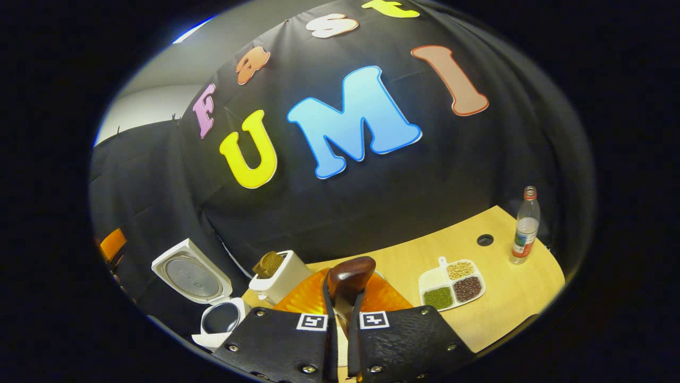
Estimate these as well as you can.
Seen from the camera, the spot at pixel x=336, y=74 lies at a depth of 40.2 cm.
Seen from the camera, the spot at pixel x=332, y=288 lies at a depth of 9.3 cm.
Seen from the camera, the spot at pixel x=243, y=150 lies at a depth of 59.0 cm.
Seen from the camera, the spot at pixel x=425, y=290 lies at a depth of 31.6 cm.
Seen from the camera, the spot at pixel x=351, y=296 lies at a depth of 9.3 cm.
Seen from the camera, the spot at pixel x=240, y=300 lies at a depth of 32.9 cm.
